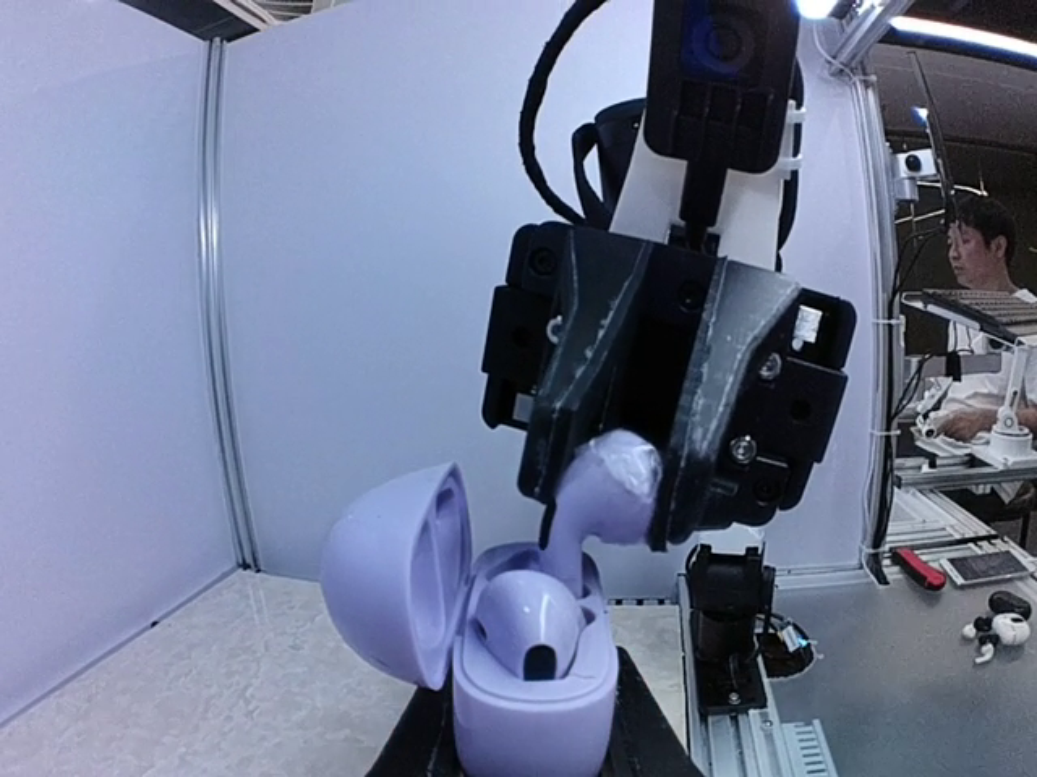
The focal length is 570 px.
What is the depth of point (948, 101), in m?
2.675
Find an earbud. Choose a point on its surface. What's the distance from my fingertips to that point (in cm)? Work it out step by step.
Where the fingertips would meet: pixel (527, 672), depth ≈ 9.4 cm
Earbud: pixel (610, 484), depth ≈ 7.8 cm
Ahead = object depth - fingertip depth = 7.8 - 9.4 = -1.6 cm
Right of the fingertips ≈ 1.1 cm
Down from the fingertips ≈ -3.8 cm
Total distance = √(ahead² + right² + down²) = √((-1.6)² + 1.1² + (-3.8)²) = 4.3 cm
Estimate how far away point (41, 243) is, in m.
0.529
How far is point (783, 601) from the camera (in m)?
0.667
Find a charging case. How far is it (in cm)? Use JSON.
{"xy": [401, 581], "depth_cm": 6.6}
